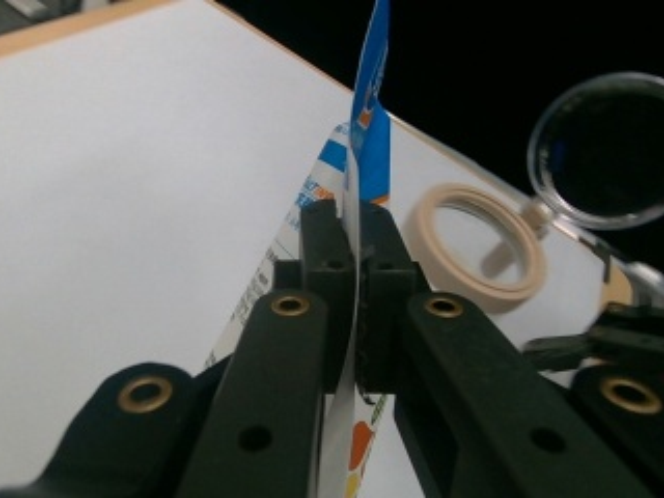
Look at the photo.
Operator: Ranking the point at [476, 233] and the point at [322, 100] by distance from the camera, which comes out farther?
A) the point at [476, 233]
B) the point at [322, 100]
Robot: B)
Operator: Which one is more distant from the lens: the point at [528, 233] or the point at [584, 285]?
A) the point at [528, 233]
B) the point at [584, 285]
Robot: B)
Operator: Does the point at [384, 318] appear closer to the camera than the point at [13, 137] in this picture?
A) No
B) Yes
Robot: B)
Operator: is the camera less than 0.4 m away from the point at [111, 218]
A) No
B) Yes
Robot: B)
Operator: how far between the point at [476, 233] and the point at [322, 100]
A) 0.065 m
B) 0.217 m
C) 0.119 m
D) 0.398 m
Robot: B)
